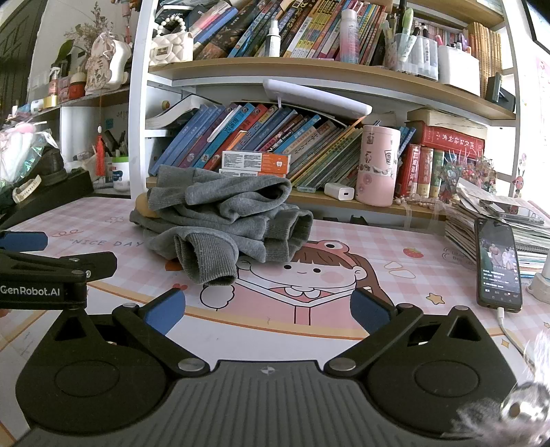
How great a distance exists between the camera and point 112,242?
345mm

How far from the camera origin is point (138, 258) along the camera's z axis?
1.016 ft

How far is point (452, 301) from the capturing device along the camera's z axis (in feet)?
0.795

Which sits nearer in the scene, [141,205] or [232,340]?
[232,340]

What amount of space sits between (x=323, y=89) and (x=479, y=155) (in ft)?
1.478

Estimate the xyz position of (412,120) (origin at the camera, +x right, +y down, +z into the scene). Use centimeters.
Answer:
(39.0, -28.8, 55.9)

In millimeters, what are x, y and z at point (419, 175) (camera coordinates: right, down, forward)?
(398, -138, 569)

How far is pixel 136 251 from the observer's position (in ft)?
1.074

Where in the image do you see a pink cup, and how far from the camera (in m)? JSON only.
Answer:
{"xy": [376, 165], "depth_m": 0.464}

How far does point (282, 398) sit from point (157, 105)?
29.55 inches

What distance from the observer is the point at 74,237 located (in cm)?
34.9

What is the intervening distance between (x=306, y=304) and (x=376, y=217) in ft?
1.184

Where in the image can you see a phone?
(498, 261)

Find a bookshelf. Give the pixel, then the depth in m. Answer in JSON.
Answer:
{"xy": [309, 69], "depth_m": 0.464}

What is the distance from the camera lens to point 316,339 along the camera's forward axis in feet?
0.653

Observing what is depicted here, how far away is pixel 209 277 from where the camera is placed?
206 mm

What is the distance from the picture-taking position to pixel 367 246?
15.62 inches

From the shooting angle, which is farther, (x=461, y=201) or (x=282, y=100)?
(x=282, y=100)

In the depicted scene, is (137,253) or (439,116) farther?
(439,116)

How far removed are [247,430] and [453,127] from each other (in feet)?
2.271
